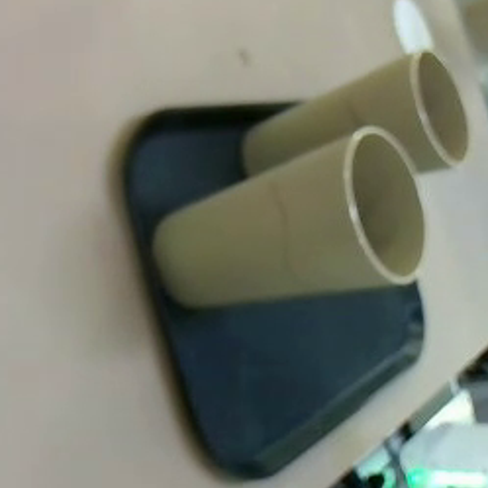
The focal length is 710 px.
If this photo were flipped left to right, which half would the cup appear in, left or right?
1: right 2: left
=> 2
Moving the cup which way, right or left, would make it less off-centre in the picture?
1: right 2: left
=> 2
